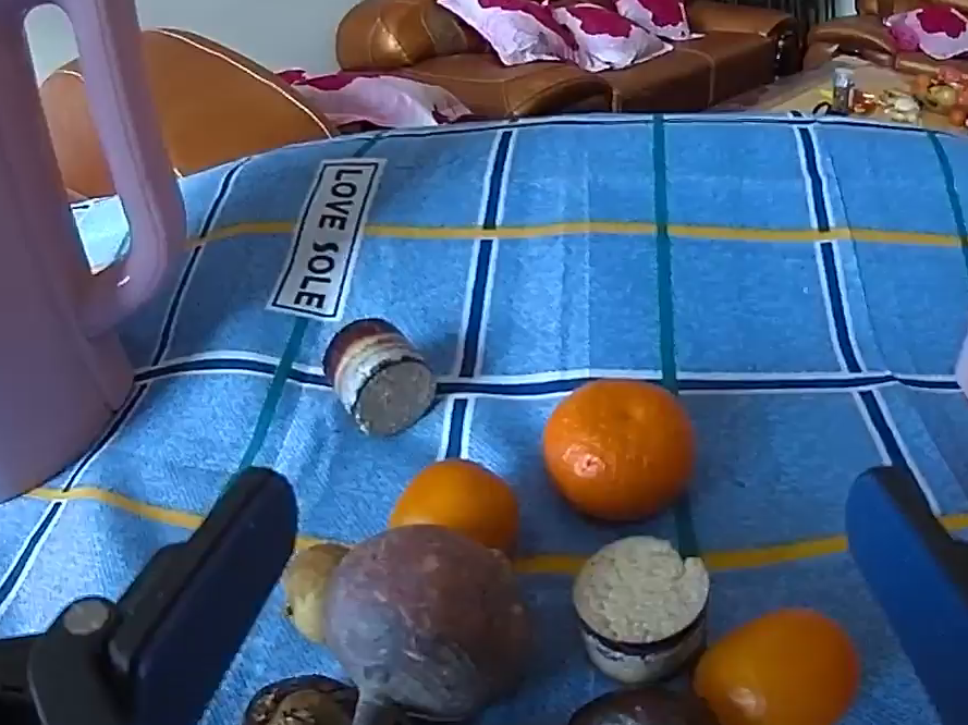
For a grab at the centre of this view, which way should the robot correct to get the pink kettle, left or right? Left.
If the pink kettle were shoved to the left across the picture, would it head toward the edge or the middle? The edge.
